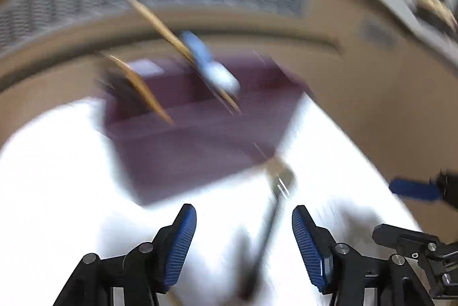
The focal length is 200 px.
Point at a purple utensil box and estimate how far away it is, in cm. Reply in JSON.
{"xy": [211, 143], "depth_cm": 15.7}
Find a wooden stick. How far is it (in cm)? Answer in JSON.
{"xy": [132, 75], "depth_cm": 14.2}
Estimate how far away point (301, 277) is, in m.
0.159
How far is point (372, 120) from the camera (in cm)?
77.2
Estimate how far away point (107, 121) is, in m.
0.107
